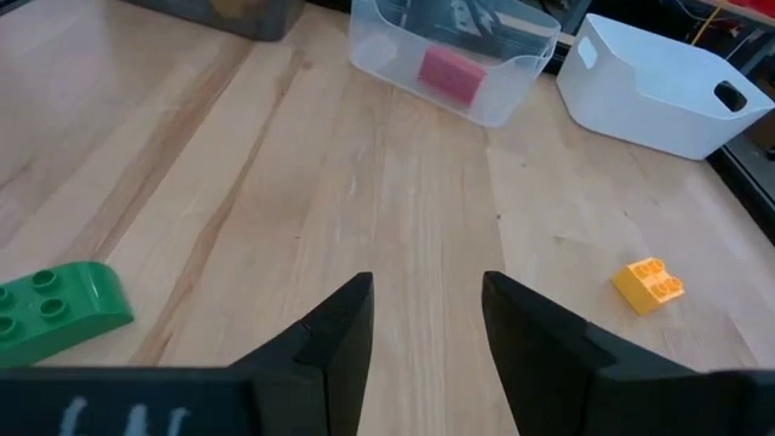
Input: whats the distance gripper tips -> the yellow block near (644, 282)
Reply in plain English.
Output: The yellow block near (644, 282) sits 21.5 cm from the gripper's fingertips.
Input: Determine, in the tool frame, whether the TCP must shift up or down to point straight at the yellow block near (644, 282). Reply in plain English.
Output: In the gripper's frame, the vertical direction toward the yellow block near (644, 282) is down.
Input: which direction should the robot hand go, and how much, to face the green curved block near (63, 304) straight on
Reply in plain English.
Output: Pointing the fingers straight at the green curved block near (63, 304) calls for a shift of 13.9 cm left and 2.9 cm down.
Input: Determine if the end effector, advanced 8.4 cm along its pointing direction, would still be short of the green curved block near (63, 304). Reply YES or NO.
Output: NO.
